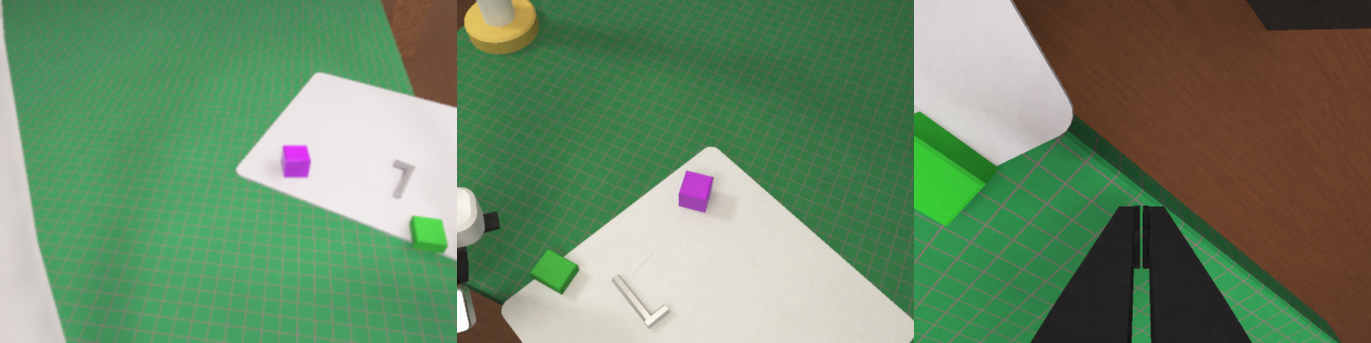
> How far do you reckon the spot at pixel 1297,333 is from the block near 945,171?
About 24 centimeters
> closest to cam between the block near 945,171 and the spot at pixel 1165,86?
The block near 945,171
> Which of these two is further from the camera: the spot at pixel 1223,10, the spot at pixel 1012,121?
The spot at pixel 1223,10
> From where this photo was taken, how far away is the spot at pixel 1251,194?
About 101 centimeters
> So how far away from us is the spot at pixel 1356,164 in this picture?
About 98 centimeters
